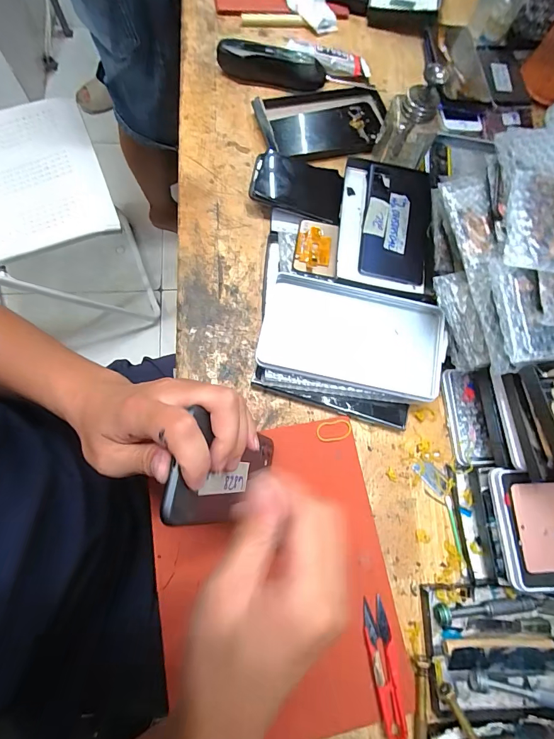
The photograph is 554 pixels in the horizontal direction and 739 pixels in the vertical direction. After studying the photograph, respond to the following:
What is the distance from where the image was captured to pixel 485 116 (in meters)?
0.503

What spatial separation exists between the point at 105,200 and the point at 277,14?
44.1 cm

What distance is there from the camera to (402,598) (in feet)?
1.119

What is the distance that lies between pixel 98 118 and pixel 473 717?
1.627 m

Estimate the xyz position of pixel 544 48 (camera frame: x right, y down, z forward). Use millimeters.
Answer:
(360, -431, 495)

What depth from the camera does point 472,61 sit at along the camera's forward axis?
55.4 cm

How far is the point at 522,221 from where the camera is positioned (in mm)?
283

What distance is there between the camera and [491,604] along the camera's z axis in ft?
1.090

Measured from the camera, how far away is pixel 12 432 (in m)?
0.315

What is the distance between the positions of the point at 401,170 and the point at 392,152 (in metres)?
0.026

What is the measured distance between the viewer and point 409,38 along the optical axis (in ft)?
1.808

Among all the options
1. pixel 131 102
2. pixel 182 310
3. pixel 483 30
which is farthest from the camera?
pixel 131 102

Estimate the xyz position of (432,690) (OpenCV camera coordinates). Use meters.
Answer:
(0.133, 0.276, 0.317)

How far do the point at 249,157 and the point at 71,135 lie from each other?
53.1 centimetres

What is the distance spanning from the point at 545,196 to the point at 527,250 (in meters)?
0.052

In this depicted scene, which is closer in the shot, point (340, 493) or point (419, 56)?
point (340, 493)

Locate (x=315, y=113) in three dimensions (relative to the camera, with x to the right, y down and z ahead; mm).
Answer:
(52, -349, 502)

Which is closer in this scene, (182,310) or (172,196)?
(182,310)

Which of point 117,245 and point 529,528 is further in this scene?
point 117,245

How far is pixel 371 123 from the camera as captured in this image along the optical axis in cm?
49.2

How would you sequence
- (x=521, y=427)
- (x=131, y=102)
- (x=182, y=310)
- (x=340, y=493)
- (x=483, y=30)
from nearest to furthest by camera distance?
(x=521, y=427)
(x=340, y=493)
(x=182, y=310)
(x=483, y=30)
(x=131, y=102)

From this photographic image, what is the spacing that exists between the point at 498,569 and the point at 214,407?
297 mm

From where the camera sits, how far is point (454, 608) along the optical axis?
1.088 ft
